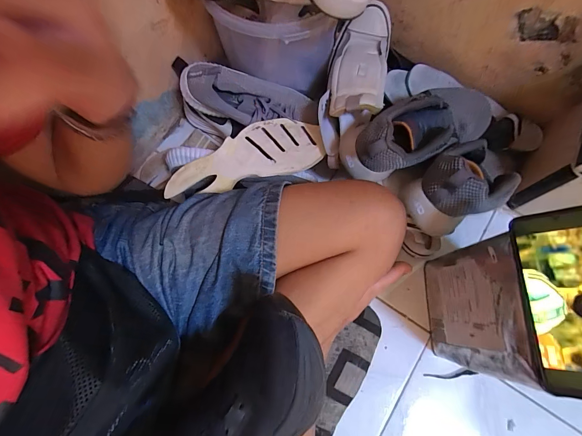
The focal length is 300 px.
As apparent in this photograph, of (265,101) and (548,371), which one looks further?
(265,101)

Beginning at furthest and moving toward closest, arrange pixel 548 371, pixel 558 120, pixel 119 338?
pixel 558 120 > pixel 119 338 > pixel 548 371

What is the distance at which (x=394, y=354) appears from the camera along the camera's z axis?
1.649 feet

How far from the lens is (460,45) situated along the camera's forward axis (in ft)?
1.862

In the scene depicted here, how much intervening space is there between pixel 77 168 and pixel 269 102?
13.16 inches

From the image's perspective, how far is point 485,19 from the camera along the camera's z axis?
0.507 meters

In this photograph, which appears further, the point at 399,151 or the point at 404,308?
the point at 404,308

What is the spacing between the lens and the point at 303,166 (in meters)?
0.498

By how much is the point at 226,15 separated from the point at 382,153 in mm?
297

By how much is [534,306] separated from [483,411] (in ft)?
0.970

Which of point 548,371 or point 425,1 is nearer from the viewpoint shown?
point 548,371

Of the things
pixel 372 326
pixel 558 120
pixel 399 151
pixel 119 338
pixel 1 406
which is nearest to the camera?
pixel 1 406

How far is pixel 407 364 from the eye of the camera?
498 mm

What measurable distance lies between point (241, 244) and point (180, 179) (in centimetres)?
18.9

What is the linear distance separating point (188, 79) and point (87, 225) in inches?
10.96

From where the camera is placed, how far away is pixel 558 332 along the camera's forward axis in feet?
0.913

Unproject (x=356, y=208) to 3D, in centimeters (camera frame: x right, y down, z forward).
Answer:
(7.8, -1.1, 35.3)

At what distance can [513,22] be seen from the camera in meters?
0.491

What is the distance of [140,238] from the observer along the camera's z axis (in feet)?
1.302

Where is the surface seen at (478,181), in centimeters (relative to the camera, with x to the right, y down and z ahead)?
(24.2, -4.7, 38.3)

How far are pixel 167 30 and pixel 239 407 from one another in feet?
1.858

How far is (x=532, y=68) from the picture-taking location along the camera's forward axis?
53.0cm

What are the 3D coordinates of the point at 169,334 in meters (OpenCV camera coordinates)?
(-0.150, 0.145, 0.368)
